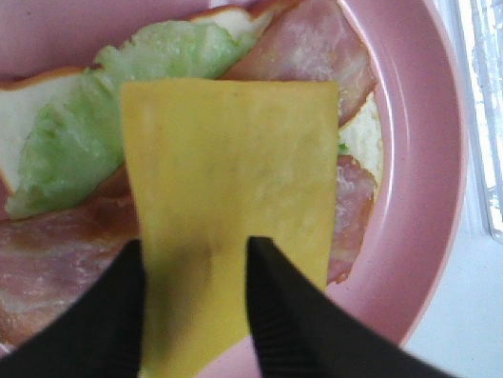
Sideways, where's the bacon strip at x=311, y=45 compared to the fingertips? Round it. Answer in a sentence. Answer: The lateral shift required before the jaws line up with the bacon strip at x=311, y=45 is 4 cm to the right.
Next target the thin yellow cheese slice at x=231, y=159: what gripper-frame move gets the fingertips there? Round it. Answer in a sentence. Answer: My fingers reach the thin yellow cheese slice once I move 1 cm to the right, 3 cm up and 1 cm forward.
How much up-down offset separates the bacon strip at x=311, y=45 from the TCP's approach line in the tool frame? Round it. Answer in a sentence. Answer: In the gripper frame, the vertical correction needed to align with the bacon strip at x=311, y=45 is 5 cm up.
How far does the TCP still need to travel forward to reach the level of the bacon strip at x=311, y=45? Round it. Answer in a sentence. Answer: Moving straight along its axis, the tool tip reaches the level of the bacon strip at x=311, y=45 after 5 cm.
